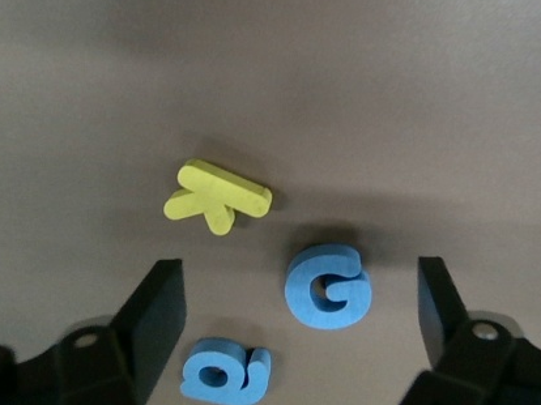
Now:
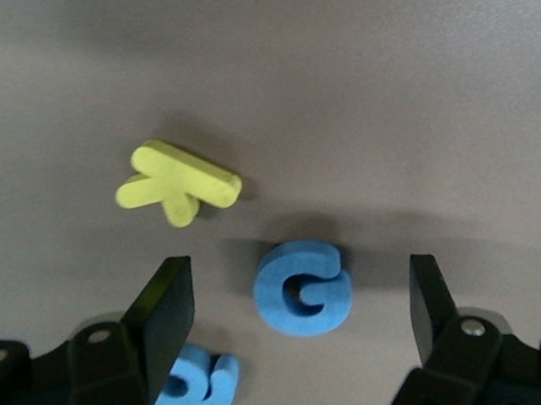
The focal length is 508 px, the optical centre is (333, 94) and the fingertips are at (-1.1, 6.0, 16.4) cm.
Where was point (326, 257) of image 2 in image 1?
[348, 258]
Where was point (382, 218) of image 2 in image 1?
[397, 221]
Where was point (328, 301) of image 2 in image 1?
[351, 297]
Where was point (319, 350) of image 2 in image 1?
[343, 342]
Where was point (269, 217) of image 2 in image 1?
[297, 223]
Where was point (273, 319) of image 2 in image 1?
[302, 314]
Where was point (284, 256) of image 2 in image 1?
[311, 258]
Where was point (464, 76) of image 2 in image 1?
[466, 76]
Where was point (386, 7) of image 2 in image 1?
[392, 13]
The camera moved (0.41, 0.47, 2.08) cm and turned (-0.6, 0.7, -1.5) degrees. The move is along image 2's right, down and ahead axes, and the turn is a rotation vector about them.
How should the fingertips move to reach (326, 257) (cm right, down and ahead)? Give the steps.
In image 1: (348, 258)
Lens distortion: small
Corrected for the turn = (348, 258) rotated by (0.6, -0.7, 1.5) degrees = (338, 252)
Shift in x = 338 - 326 = 12 px
Pixels from centre = 338 - 333 = 5 px
Depth = (focal length * move right - pixels from centre * move ahead) / shift = (508 * 0.41 - 5 * 2.08) / 12 = (208.28 - 10.4) / 12 = 197.88 / 12 = 16.5 cm
Right of the camera = (x - centre x) * depth / focal length = (326 - 333) * 16.5 / 508 = -0.2 cm
Down from the camera = (y - centre y) * depth / focal length = (257 - 94) * 16.5 / 508 = 5.3 cm
Offset = (right, down, depth) - fingertips = (-0.2, 5.3, 16.5) - (-1.1, 6.0, 16.4) = (0.9, -0.7, 0.1) cm
Between the fingers? yes
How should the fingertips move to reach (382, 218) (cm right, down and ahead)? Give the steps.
In image 1: (397, 221)
Lens distortion: small
Corrected for the turn = (397, 221) rotated by (0.6, -0.7, 1.5) degrees = (387, 217)
Shift in x = 387 - 382 = 5 px, too small to triangulate
Depth by eye ≈ 16.1 cm
Right of the camera = (x - centre x) * depth / focal length = (382 - 333) * 16.1 / 508 = 1.6 cm
Down from the camera = (y - centre y) * depth / focal length = (218 - 94) * 16.1 / 508 = 3.9 cm
Offset = (right, down, depth) - fingertips = (1.6, 3.9, 16.1) - (-1.1, 6.0, 16.4) = (2.7, -2.1, -0.3) cm
Between the fingers? no
